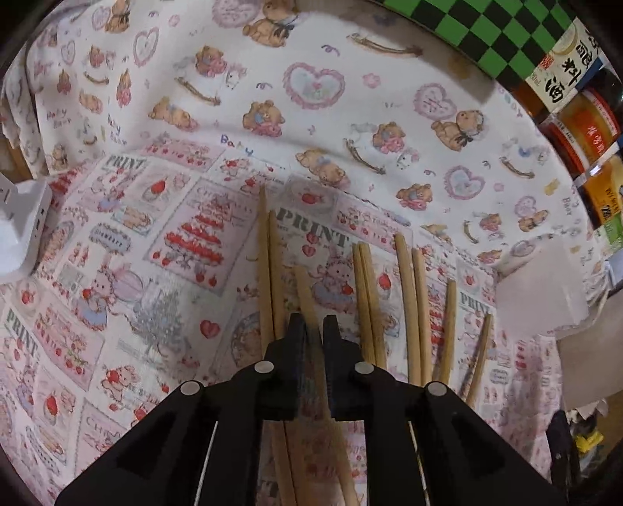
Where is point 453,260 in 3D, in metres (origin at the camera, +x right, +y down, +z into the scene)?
(0.138, 0.001, 0.202)

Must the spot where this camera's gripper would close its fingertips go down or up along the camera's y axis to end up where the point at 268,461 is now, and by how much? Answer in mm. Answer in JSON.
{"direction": "down", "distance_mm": 68}

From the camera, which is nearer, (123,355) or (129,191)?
(123,355)

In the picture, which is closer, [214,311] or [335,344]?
[335,344]

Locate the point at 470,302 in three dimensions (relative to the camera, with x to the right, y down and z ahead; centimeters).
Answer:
(15.2, 4.0, 18.7)

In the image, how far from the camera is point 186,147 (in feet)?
0.525

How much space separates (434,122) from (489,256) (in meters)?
0.175

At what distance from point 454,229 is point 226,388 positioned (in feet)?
0.725

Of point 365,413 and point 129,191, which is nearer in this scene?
point 365,413

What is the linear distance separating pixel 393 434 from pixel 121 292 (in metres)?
0.141

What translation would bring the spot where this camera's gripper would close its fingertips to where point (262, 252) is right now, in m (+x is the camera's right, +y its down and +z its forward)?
(-0.028, -0.040, 0.011)

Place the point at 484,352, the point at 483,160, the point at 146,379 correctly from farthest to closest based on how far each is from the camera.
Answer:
the point at 484,352, the point at 483,160, the point at 146,379

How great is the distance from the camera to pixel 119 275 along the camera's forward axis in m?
0.105

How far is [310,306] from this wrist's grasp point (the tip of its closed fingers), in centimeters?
1.0

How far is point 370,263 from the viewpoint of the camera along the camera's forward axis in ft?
0.532

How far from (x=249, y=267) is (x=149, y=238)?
0.066 meters

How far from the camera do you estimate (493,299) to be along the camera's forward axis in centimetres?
20.5

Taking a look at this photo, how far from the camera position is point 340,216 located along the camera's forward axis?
17.7 centimetres

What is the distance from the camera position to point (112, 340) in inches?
3.52

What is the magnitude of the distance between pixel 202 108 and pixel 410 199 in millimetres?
178

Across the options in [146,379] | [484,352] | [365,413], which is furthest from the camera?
[484,352]

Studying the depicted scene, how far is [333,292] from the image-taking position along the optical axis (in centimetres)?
14.6

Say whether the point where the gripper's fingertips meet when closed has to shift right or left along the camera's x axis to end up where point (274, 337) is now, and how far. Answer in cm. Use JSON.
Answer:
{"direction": "left", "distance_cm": 1.9}

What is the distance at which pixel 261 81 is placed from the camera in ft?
0.381

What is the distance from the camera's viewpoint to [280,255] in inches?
5.72

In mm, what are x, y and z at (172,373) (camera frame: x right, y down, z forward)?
(-69, 57, 95)

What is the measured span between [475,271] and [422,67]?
0.204 metres
